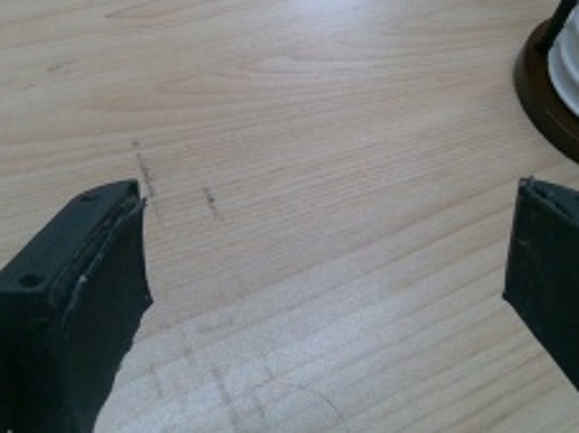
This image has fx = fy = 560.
[INFO] point (72, 306) z-depth: 7.0 centimetres
[INFO] depth to point (233, 62): 25.8 centimetres
[INFO] sensor-to-point (24, 72) distance: 24.1 centimetres
[INFO] point (315, 378) depth: 18.7 centimetres
